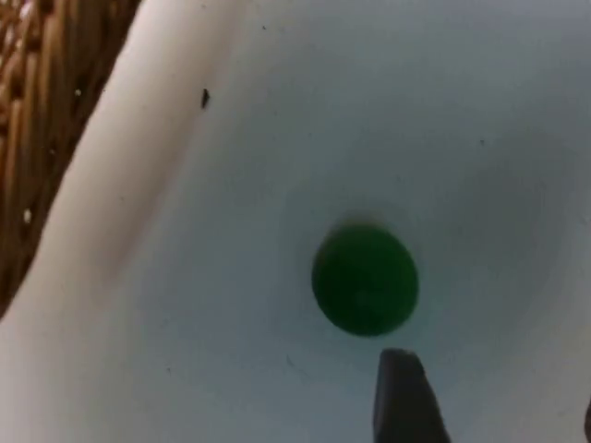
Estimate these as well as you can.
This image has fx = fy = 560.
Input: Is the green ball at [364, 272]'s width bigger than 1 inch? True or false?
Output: True
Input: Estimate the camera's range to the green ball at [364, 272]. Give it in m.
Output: 0.248 meters
